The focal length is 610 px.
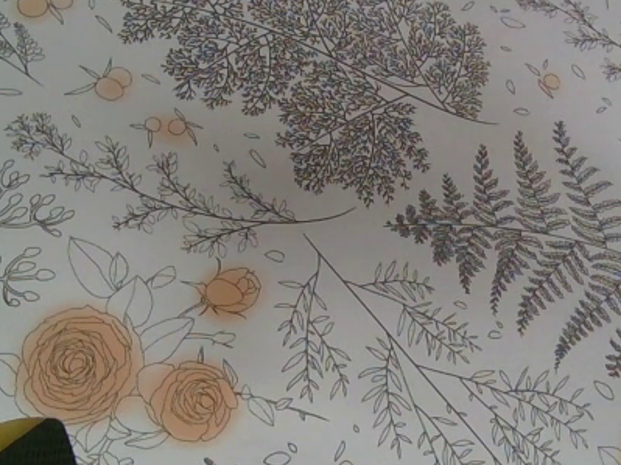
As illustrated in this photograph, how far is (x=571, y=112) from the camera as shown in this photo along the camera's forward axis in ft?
0.829

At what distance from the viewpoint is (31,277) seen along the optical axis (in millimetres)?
219

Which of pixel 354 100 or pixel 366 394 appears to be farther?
pixel 354 100

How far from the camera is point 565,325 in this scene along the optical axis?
0.746ft

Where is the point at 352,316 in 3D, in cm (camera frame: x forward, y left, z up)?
(22.3, -1.6, -3.1)

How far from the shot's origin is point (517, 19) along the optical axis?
0.864ft

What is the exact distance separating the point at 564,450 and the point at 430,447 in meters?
0.050

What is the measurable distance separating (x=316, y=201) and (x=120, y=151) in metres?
0.076

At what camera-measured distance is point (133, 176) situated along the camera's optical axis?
0.759ft

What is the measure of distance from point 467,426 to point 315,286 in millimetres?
75

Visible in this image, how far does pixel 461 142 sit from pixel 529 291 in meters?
0.066

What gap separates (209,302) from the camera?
0.725 feet

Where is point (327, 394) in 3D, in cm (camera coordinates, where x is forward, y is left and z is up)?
(21.5, -0.6, -5.7)

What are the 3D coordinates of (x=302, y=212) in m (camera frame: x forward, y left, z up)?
(0.232, 0.003, 0.008)

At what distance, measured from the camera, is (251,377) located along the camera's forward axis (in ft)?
0.705

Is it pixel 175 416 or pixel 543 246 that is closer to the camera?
pixel 175 416

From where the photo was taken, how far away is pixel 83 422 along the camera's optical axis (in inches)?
8.17

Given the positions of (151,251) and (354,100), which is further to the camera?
(354,100)

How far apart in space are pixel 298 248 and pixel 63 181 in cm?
9.0

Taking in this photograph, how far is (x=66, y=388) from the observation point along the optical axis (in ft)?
0.689
